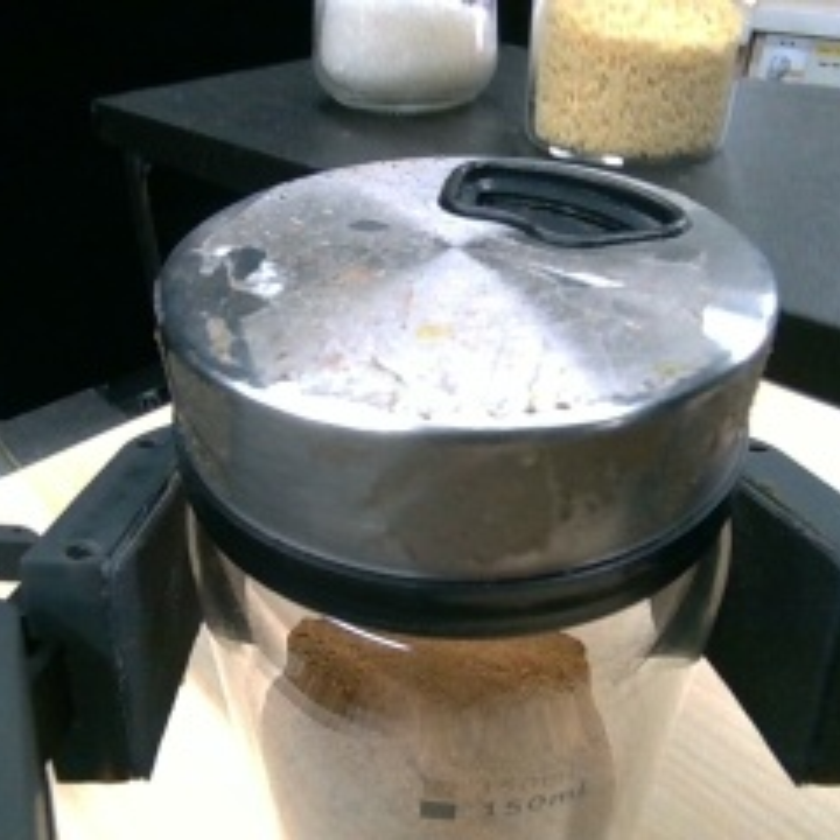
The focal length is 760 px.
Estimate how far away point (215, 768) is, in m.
0.300
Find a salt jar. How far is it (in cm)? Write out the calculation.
Pixel: (404, 50)
Opposite edges: (316, 56), (495, 56)
Apparent size = 495 - 316 = 179 px
Physical size ≈ 6.3 cm
Distance = focal length × physical size / apparent size = 760 × 6.3 / 179 = 26.7 cm
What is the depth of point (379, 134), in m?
0.249
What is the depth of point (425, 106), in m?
0.267
